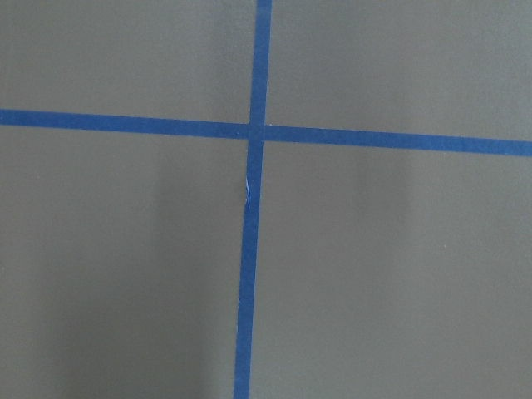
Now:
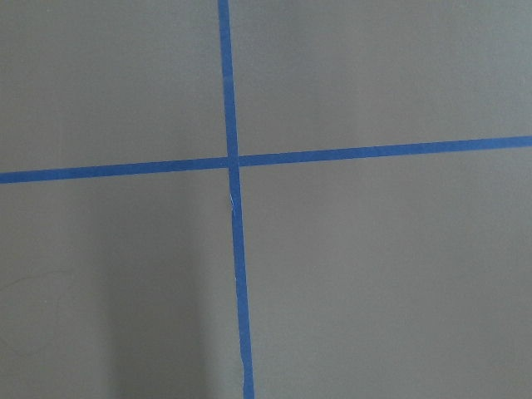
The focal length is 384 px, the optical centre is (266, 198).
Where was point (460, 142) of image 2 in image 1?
out of view
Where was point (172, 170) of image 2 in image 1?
[167, 133]
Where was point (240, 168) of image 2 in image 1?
[265, 141]
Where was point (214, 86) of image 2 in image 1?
[243, 20]
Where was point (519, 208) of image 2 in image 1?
out of view
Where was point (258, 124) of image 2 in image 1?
[300, 83]
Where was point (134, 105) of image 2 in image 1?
[124, 31]
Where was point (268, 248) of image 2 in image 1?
[291, 262]
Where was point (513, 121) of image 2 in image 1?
out of view
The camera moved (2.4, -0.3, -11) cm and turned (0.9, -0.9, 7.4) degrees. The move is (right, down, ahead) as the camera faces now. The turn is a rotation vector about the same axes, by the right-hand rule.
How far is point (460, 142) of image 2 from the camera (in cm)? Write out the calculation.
Match in image 1: out of view, so can't triangulate
Estimated depth ≈ 36.3 cm
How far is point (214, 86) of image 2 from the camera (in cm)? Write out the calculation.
Match in image 1: (243, 20)
Lens distortion: small
Without the rotation = (243, 20) rotated by (-0.9, 0.9, -7.4) degrees = (227, 31)
Shift in y = 31 - 86 = -55 px
Pixels from centre = 31 - 198 = -167 px
Depth = (focal length × move down - pixels from centre × move ahead) / shift = (384 × (-0.3) - (-167) × (-11)) / (-55) = (-115.2 - 1837) / (-55) = -1952.2 / (-55) = 35.5 cm
